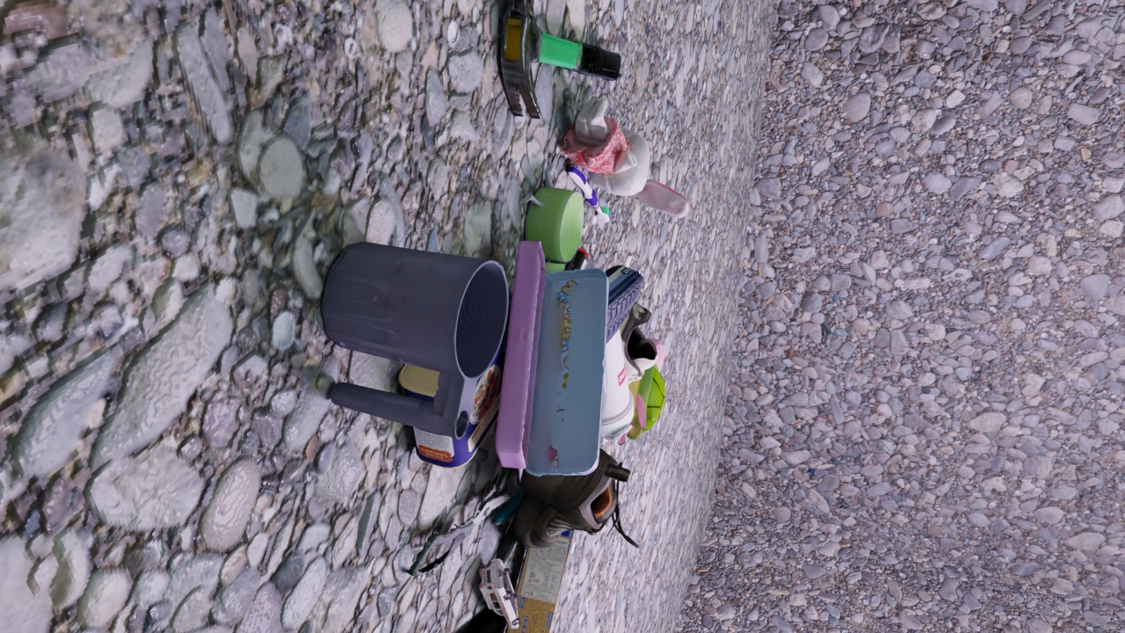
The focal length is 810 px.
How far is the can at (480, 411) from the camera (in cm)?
71.3
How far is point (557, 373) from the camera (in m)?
0.713
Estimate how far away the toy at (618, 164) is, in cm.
97.2
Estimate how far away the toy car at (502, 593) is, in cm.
95.2
